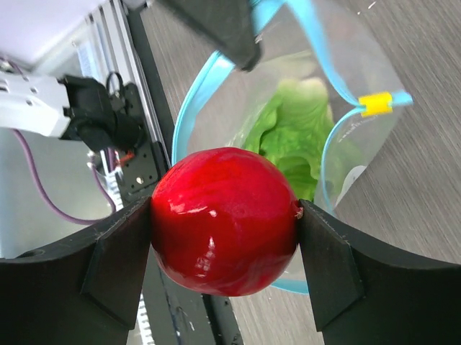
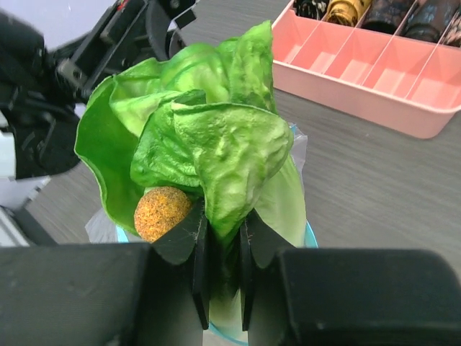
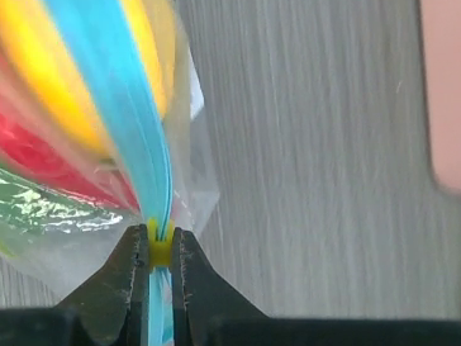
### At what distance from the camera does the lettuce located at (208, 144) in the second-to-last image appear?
about 0.096 metres

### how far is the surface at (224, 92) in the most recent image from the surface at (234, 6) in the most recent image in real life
about 0.061 metres

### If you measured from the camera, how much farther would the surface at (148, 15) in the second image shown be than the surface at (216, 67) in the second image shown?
about 0.100 metres

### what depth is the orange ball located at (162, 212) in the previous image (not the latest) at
about 0.122 metres

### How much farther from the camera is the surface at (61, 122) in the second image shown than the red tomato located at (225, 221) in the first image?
0.153 metres

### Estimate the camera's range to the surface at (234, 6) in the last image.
about 0.347 metres

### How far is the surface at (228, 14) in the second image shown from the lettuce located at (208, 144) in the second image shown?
about 0.672 metres

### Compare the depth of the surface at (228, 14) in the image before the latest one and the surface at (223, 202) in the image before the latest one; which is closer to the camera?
the surface at (223, 202) in the image before the latest one

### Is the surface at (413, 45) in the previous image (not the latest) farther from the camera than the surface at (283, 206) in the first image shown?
yes

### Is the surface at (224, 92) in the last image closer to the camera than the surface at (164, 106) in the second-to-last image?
no

